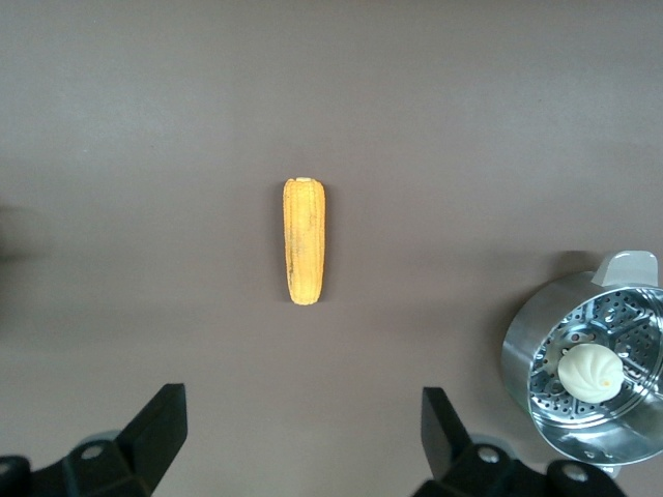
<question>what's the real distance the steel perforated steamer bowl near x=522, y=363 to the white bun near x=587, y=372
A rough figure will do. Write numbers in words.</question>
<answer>One hundred one millimetres</answer>
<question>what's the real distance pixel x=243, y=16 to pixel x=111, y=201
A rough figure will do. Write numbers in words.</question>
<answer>Two hundred seventy-seven millimetres</answer>
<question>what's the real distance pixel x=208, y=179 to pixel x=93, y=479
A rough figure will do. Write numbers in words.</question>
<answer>Four hundred forty millimetres</answer>
